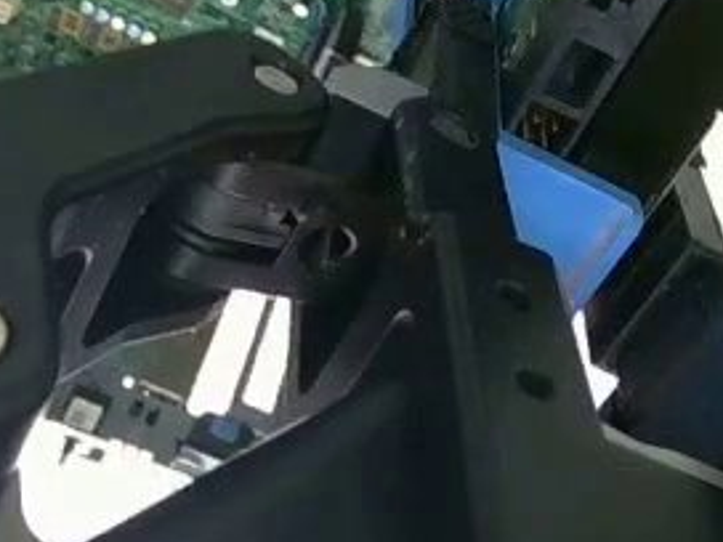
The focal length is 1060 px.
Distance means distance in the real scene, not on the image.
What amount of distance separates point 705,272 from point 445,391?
5.9 centimetres

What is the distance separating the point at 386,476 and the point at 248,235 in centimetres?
4.0

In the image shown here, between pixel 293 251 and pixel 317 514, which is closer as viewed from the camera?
pixel 317 514

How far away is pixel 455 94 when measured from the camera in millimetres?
124

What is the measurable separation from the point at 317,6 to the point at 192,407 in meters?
0.179

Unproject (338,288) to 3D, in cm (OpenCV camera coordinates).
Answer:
(-0.2, 0.2, 10.9)

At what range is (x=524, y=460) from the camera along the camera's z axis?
73 mm

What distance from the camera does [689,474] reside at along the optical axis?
8.5cm

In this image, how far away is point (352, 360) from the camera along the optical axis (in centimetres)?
10.4

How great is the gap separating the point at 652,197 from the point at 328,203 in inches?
1.74

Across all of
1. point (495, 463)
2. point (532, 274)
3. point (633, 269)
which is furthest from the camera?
point (633, 269)

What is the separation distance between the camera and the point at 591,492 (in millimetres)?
73

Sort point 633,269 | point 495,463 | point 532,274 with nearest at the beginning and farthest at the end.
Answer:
point 495,463 → point 532,274 → point 633,269

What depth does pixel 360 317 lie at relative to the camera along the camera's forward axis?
105 mm

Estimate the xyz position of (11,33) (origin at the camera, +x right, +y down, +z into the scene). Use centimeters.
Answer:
(-15.8, -10.9, 49.1)

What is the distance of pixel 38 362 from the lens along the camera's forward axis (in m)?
0.071

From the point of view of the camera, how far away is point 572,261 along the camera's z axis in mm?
125

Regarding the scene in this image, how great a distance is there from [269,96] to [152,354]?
381 mm

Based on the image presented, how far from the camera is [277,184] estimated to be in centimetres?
10.8

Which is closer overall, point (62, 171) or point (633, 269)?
point (62, 171)

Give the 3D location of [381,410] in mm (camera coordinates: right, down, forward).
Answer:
(2, 10, 82)

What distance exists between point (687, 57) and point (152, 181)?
63 millimetres

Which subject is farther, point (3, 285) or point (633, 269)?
point (633, 269)
